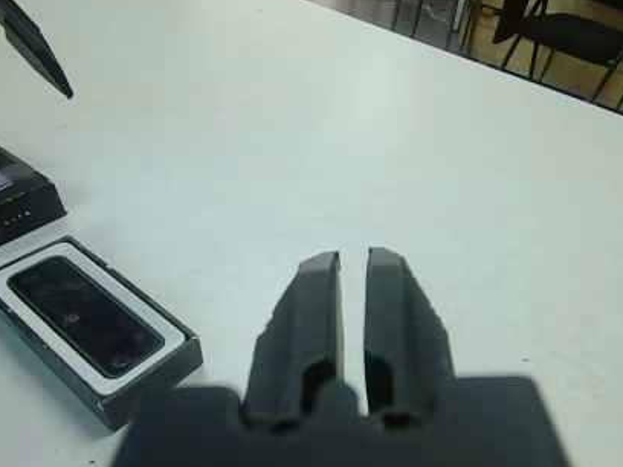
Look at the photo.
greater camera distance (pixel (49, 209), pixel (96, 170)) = pixel (96, 170)
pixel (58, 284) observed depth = 9.3 inches
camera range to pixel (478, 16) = 100.0 inches
